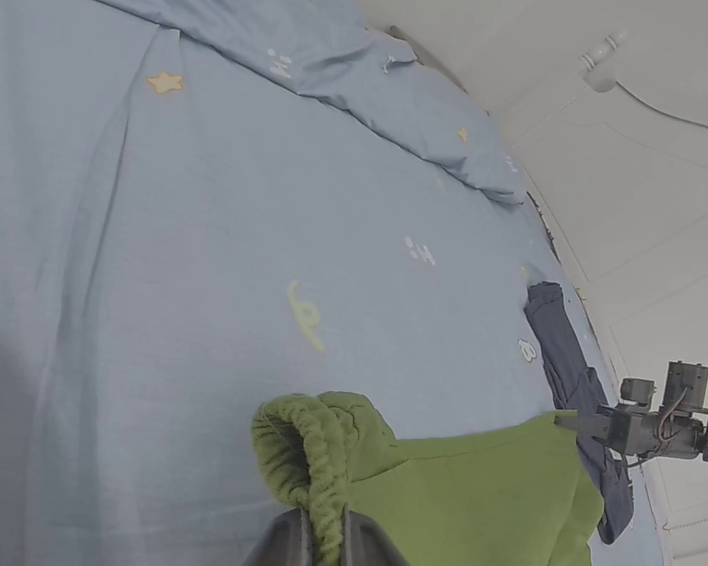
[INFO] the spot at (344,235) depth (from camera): 33.5 centimetres.
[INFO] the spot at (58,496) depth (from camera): 10.6 centimetres.
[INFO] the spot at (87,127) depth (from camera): 20.8 centimetres.
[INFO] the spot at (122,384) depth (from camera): 15.0 centimetres.
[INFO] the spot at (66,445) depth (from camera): 11.9 centimetres.
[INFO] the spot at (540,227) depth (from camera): 98.1 centimetres.
